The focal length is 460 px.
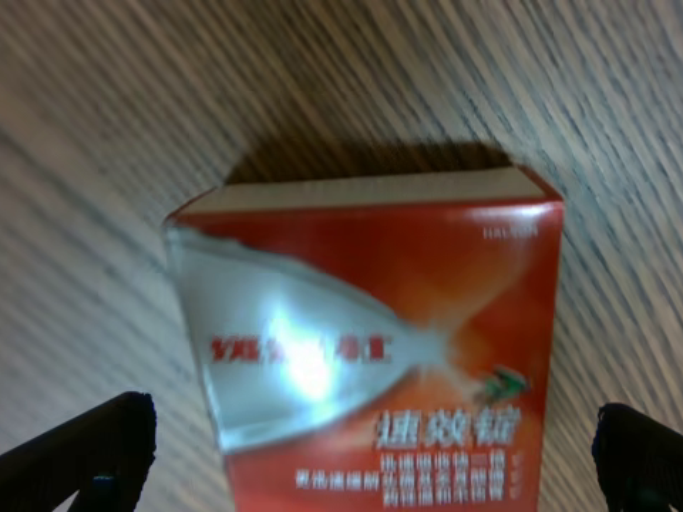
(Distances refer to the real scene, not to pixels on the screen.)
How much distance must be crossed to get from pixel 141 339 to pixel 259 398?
0.166 feet

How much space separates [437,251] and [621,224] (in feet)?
0.183

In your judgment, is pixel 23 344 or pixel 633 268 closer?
pixel 633 268

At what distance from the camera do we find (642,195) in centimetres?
10.3

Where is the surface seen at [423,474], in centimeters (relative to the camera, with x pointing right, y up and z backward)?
(1.8, -4.8, -9.9)

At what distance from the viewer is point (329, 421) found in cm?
9.6

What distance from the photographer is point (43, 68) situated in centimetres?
10.6

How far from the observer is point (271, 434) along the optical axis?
3.90 inches

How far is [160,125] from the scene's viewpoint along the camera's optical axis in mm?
108

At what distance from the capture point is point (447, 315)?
0.281ft

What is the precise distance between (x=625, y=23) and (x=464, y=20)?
0.110 feet

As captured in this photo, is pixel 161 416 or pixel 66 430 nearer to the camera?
pixel 66 430

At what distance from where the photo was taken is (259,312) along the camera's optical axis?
0.294 ft

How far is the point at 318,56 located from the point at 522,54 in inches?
1.72

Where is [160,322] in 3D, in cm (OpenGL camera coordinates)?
(-4.8, -1.8, -12.7)

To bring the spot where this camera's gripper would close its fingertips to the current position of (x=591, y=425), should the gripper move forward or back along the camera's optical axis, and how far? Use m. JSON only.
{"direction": "forward", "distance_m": 0.032}

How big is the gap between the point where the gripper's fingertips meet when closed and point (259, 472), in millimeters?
29

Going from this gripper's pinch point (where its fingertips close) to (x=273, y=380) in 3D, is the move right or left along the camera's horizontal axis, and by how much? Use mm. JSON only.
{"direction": "left", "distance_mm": 19}

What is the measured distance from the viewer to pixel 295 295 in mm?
88

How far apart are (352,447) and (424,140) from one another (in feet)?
0.227

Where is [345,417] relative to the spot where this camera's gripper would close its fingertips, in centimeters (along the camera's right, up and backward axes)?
(-0.5, 0.1, -0.1)

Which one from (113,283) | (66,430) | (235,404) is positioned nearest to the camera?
(66,430)

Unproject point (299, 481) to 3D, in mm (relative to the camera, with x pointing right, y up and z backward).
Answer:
(-9, -50, -103)

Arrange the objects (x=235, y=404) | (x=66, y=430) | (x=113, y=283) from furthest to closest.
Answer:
(x=113, y=283) → (x=235, y=404) → (x=66, y=430)

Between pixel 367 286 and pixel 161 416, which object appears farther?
pixel 161 416

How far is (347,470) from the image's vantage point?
3.96 inches

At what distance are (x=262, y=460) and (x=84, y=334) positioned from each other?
2.53 inches
